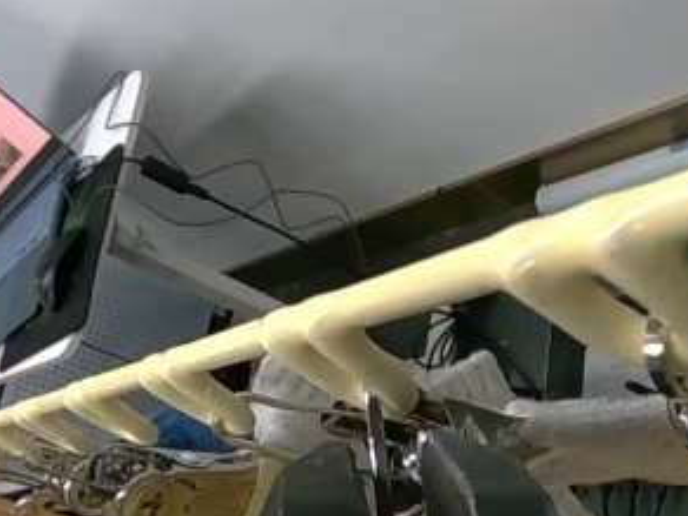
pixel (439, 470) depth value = 8.4 cm
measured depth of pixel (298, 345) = 10.5 cm
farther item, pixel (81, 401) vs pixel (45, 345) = pixel (45, 345)
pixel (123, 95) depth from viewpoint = 117.0 cm
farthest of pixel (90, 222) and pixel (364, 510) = pixel (90, 222)
